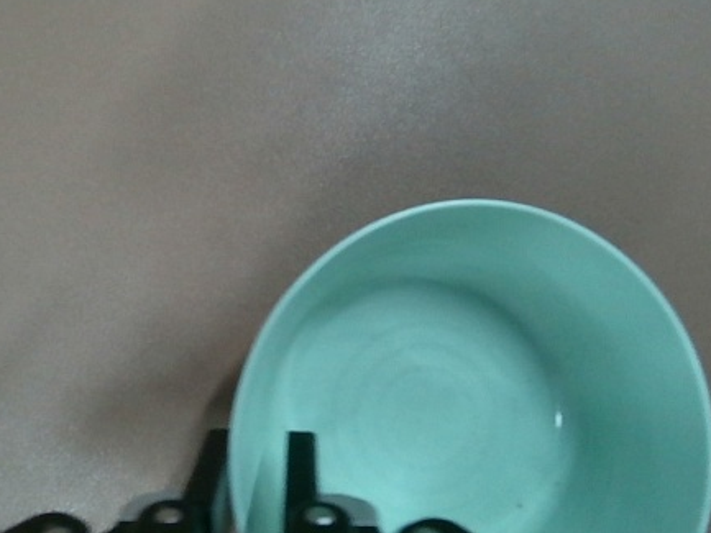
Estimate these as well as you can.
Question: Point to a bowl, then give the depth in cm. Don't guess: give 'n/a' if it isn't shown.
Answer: (477, 409), 19.5 centimetres

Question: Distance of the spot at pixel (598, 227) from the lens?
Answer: About 21.1 centimetres.

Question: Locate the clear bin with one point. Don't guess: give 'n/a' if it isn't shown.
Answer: n/a

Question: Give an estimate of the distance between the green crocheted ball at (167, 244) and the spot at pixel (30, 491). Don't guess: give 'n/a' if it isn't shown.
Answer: n/a

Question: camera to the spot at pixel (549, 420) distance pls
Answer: About 19.7 centimetres.

